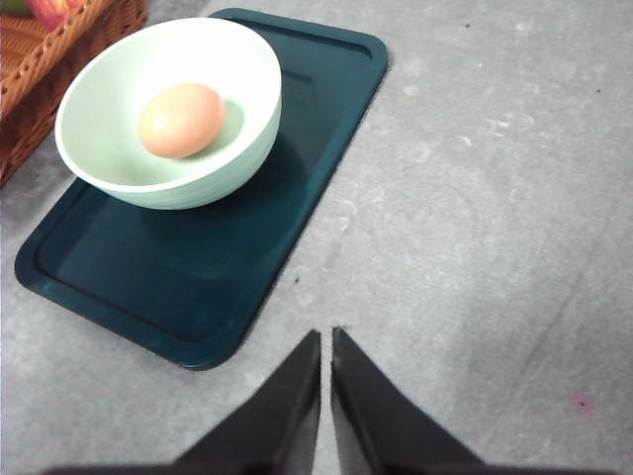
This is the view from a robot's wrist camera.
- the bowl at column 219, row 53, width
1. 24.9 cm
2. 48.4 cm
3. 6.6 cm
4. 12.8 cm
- 4.
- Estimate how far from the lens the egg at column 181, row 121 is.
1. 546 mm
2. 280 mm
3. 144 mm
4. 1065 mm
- 2.
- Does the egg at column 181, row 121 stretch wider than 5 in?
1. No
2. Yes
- 1.
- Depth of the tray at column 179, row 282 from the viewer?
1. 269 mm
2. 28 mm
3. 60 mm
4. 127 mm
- 1.
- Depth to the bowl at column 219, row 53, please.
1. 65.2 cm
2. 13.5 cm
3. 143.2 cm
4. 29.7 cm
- 4.
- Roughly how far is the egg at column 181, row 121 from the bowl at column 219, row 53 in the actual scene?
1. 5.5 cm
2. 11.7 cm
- 1.
